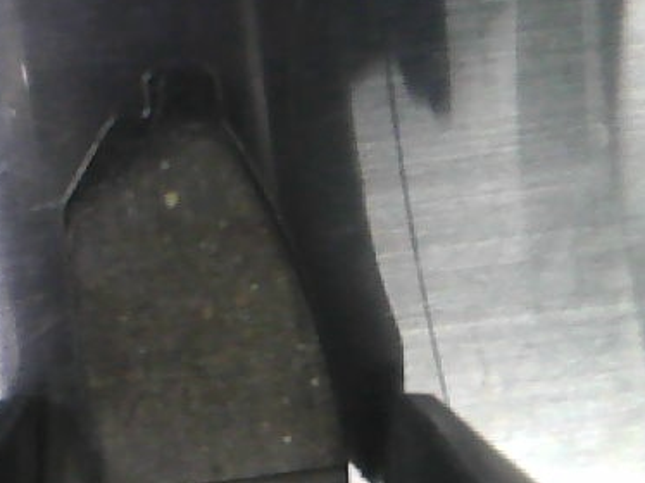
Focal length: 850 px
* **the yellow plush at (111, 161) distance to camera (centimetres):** Not in this picture.
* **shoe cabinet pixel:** No shoe cabinet in this image.
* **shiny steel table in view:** True.
